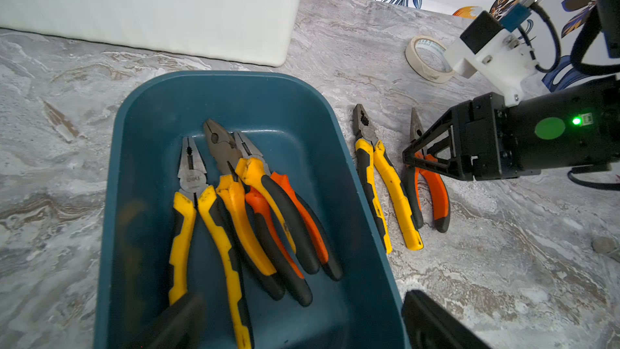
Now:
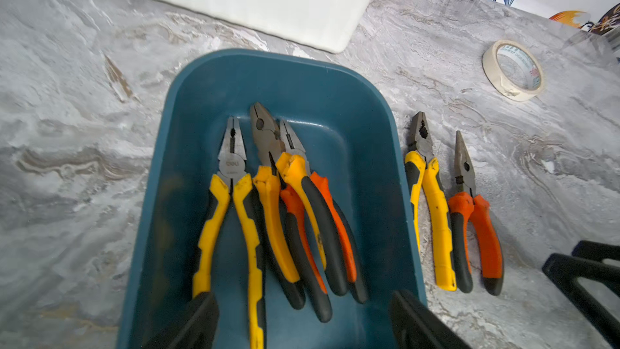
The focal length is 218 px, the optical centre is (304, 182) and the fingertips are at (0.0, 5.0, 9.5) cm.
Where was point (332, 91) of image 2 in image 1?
[277, 98]
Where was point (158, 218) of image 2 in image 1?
[122, 246]
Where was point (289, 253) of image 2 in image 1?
[262, 249]
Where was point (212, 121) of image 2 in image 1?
[167, 144]
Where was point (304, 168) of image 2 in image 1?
[263, 169]
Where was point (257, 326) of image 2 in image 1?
[241, 325]
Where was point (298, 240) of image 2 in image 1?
[269, 235]
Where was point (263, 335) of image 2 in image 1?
[249, 332]
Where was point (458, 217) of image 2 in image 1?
[410, 185]
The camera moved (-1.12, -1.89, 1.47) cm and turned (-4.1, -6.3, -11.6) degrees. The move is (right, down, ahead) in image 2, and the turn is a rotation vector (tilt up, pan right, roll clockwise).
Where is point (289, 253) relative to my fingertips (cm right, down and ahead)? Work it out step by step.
Same point in image 1: (262, 249)
Lens distortion: small
Without the rotation = (262, 249) rotated by (4.1, 6.3, 11.6) degrees = (276, 224)
Shift in y = 224 - 253 = -29 px
Pixels from centre = 224 - 182 = 42 px
Depth = (focal length * move down - pixels from centre * move ahead) / shift = (218 * (-1.89) - 42 * 1.47) / (-29) = (-412.02 - 61.74) / (-29) = -473.76 / (-29) = 16.3 cm
Right of the camera ~ -1.1 cm
Down from the camera ~ 5.0 cm
Offset = (right, down, depth) - fingertips = (-1.1, 5.0, 16.3) - (0.0, 5.0, 9.5) = (-1.1, 0.0, 6.8) cm
If I closed now, would that point be between the fingertips? no
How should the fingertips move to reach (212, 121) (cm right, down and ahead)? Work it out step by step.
Same point in image 1: (167, 144)
Lens distortion: small, but non-square pixels can throw off triangulation
Depth ~ 19.4 cm
Right of the camera ~ -8.2 cm
Down from the camera ~ -5.1 cm
Offset = (right, down, depth) - fingertips = (-8.2, -5.1, 19.4) - (0.0, 5.0, 9.5) = (-8.2, -10.1, 9.9) cm
If I closed now, would that point be between the fingertips? no
